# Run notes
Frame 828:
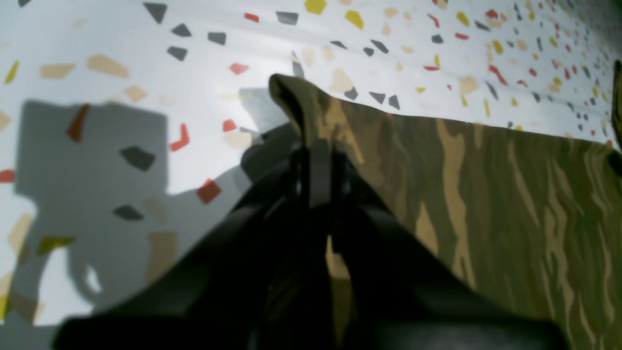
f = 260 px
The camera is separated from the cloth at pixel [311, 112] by 120 mm.
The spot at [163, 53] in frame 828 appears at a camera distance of 113 mm.
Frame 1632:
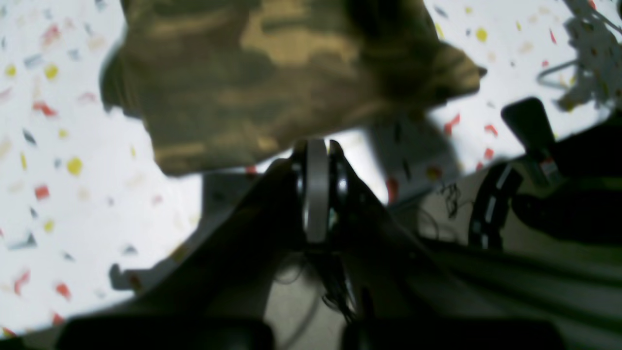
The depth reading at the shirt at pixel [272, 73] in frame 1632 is 196 mm.
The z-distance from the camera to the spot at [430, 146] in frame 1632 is 198 mm.
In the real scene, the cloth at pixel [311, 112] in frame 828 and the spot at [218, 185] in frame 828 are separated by 51 mm, point to point.
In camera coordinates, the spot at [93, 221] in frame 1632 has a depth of 172 mm.
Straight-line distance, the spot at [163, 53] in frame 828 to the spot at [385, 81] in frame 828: 116 mm.
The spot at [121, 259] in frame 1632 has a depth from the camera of 170 mm.
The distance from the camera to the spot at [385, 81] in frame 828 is 158 mm.
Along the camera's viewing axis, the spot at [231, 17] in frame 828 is 128 mm out.
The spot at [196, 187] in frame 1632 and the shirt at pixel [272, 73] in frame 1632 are 99 mm apart.
